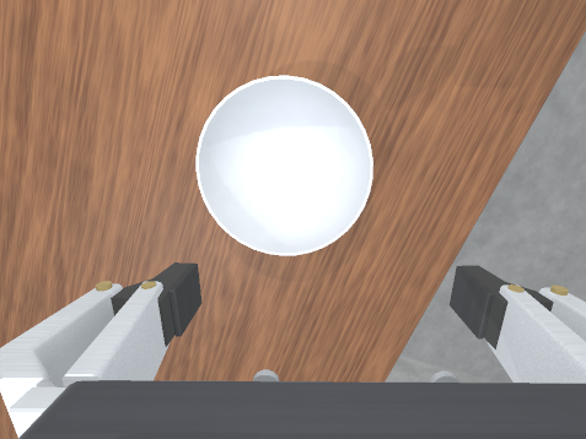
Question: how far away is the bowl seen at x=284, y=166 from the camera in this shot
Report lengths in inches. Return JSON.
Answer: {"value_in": 13.5}

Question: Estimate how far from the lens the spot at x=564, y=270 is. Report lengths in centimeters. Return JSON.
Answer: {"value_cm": 107.9}

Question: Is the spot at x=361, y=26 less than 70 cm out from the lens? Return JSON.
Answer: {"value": true}

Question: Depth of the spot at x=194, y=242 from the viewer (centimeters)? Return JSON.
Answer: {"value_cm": 38.0}

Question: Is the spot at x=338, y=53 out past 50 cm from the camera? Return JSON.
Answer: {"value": false}

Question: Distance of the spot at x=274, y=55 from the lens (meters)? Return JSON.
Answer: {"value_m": 0.320}

